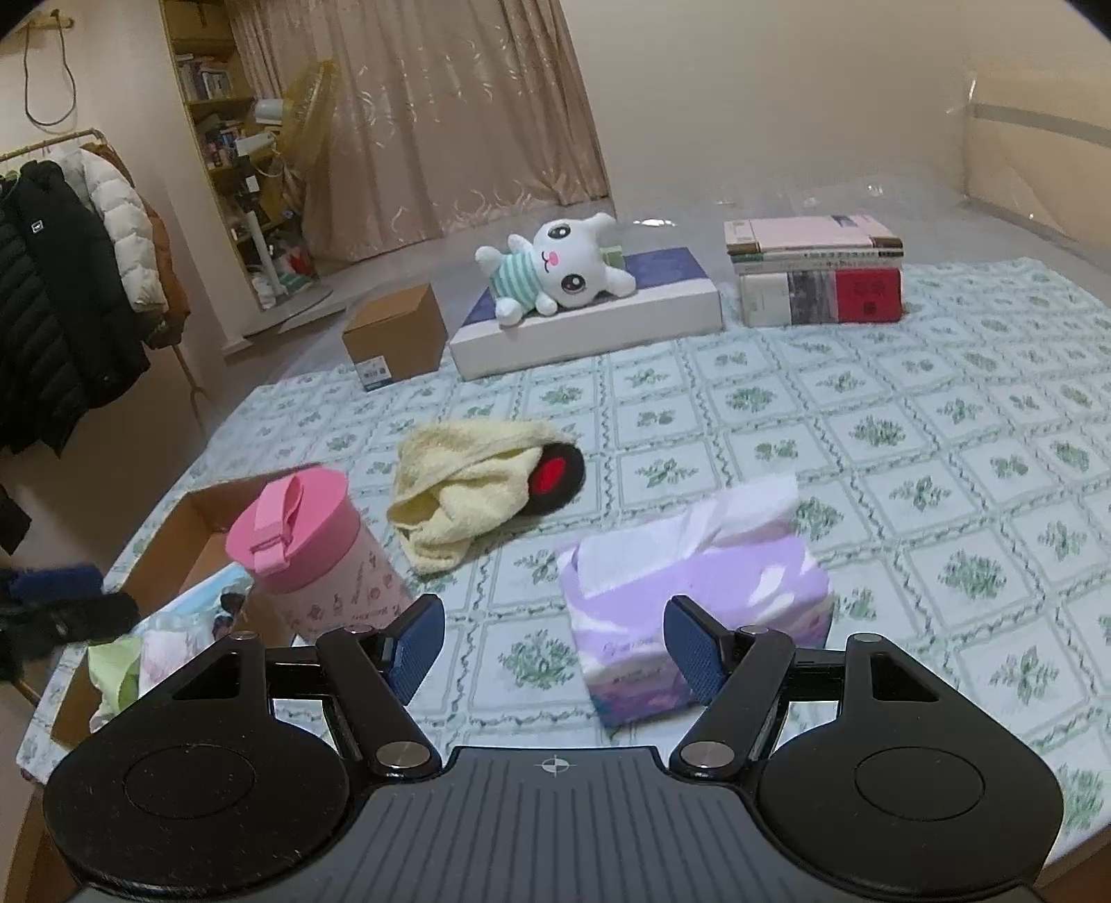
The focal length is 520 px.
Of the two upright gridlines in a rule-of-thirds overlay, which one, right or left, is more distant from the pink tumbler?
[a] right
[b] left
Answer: [a] right
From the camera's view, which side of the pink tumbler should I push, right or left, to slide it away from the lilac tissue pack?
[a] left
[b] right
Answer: [b] right
